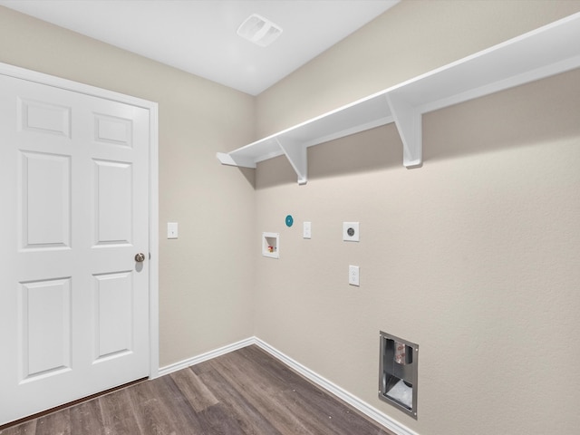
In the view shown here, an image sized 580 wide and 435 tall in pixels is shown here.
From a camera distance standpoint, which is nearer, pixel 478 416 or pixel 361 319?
pixel 478 416

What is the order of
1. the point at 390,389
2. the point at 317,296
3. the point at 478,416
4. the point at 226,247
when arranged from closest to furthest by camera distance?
the point at 478,416 → the point at 390,389 → the point at 317,296 → the point at 226,247

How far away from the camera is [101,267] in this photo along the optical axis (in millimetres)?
1866

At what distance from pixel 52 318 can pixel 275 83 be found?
234 centimetres

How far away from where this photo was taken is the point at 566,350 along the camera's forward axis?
1039mm

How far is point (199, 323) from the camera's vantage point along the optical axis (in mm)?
2318

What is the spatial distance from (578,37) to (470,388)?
4.64 ft

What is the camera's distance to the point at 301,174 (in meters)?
2.10

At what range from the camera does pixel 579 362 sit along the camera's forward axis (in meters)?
1.01

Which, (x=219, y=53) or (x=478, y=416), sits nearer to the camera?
(x=478, y=416)

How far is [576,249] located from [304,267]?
1.46 meters

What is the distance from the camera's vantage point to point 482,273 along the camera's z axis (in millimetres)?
1238

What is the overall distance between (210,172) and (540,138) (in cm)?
210

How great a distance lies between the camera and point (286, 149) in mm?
2033

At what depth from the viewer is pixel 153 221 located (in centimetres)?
206

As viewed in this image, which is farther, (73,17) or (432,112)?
(73,17)

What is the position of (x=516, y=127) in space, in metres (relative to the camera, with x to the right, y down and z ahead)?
(0.94, -0.37, 1.16)

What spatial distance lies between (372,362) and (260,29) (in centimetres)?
215

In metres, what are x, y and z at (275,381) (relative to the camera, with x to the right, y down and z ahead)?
(-0.10, 1.19, 2.01)

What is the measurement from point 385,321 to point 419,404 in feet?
1.38

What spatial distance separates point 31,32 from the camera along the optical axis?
1.66 meters

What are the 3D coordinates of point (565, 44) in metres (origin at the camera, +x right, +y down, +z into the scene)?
(0.93, -0.58, 0.95)

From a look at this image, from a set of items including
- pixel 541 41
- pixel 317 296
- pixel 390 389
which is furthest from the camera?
pixel 317 296
